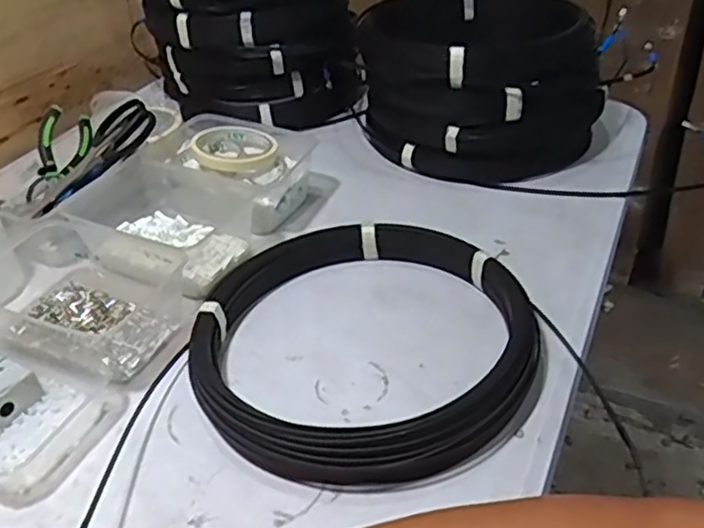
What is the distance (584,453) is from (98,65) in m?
1.154

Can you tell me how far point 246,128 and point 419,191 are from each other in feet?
0.699

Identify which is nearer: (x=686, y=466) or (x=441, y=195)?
(x=441, y=195)

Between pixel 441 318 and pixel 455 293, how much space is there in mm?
36

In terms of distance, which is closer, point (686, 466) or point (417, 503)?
point (417, 503)

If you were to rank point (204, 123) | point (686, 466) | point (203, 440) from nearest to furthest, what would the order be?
point (203, 440) → point (204, 123) → point (686, 466)

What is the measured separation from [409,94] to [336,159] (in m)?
0.135

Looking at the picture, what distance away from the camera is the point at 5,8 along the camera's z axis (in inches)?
38.38

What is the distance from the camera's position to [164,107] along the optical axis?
2.718 feet

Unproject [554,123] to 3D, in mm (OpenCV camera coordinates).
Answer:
(225, -156, 742)

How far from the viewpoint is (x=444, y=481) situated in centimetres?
46.2

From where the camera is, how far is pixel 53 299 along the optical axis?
647 millimetres

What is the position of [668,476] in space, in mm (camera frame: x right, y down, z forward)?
(599, 403, 1261)

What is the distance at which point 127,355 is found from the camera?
0.581 m

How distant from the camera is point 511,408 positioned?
0.499 m

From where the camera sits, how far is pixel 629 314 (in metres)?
1.601

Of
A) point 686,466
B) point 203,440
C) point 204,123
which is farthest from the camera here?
point 686,466

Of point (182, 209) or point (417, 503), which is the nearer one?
point (417, 503)

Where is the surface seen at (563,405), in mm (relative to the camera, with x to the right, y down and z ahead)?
(161, 108, 507)

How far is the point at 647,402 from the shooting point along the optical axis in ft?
4.594

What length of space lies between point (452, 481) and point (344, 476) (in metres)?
0.074

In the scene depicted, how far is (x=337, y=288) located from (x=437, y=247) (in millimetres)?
105

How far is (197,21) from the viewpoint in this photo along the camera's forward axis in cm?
82.7
